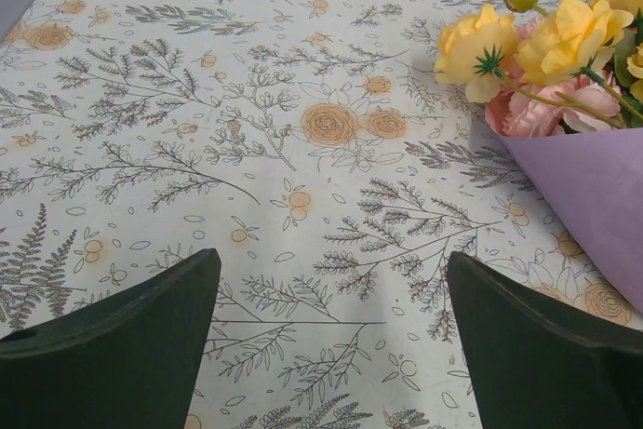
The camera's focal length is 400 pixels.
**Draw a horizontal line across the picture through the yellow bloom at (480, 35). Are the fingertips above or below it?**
Below

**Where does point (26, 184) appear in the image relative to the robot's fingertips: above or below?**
Above

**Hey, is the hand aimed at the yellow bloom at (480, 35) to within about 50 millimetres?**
No

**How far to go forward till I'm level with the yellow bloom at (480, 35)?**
6.5 inches

